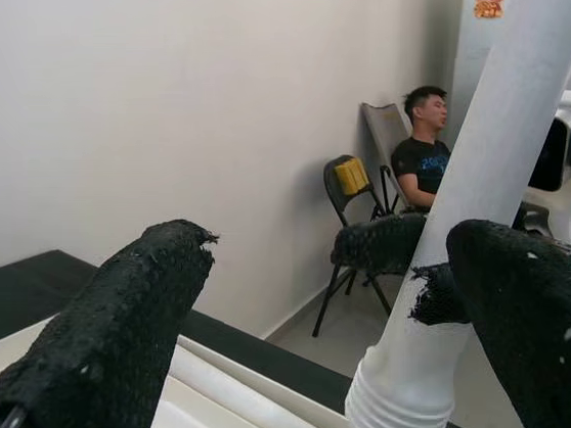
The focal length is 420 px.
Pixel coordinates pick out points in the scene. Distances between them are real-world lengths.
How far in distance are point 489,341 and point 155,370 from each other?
0.210 ft

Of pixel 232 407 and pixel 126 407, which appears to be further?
pixel 232 407

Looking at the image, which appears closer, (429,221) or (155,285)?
(155,285)

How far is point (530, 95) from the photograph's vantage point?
0.519 ft

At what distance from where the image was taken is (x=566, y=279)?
0.069 m

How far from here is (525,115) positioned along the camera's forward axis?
0.527 feet

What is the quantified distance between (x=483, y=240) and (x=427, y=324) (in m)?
0.103

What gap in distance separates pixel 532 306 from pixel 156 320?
2.53 inches

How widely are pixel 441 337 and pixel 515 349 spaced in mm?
113

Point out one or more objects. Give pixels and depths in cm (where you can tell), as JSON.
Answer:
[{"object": "leg", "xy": [494, 164], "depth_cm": 16.8}, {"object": "person", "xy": [423, 155]}]

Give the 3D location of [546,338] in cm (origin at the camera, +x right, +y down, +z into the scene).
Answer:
(4.3, 2.0, 6.7)

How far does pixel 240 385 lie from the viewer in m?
0.412

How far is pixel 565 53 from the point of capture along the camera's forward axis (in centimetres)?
15.4

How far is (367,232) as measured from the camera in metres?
0.187

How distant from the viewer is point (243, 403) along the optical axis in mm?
398

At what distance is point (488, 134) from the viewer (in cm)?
16.8

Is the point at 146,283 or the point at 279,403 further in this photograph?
the point at 279,403

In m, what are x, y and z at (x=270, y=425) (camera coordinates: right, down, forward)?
(-0.013, 0.190, 0.378)
